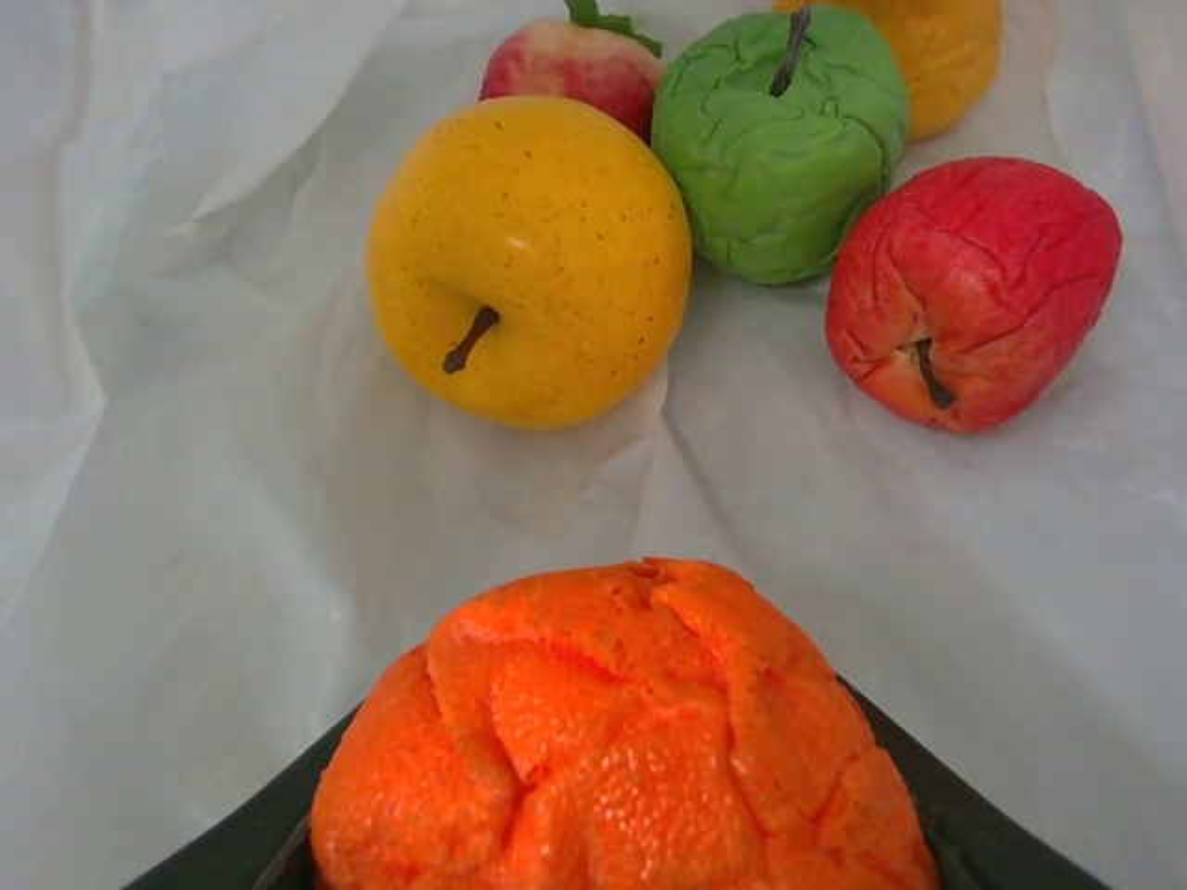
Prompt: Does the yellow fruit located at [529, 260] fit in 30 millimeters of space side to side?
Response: No

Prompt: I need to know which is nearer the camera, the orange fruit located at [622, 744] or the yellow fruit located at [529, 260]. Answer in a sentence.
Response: It looks like the orange fruit is nearer.

